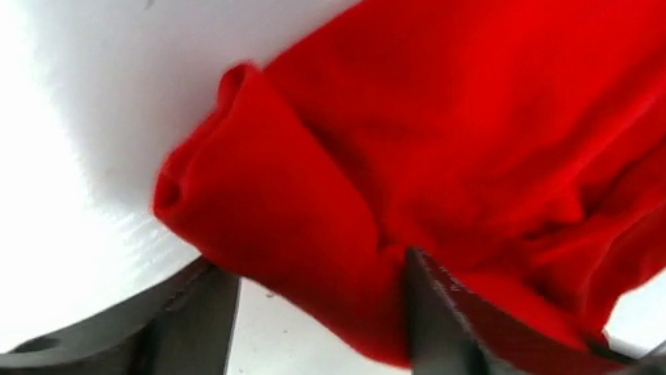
fingertip-to-red cloth at (535, 112) distance: 91 mm
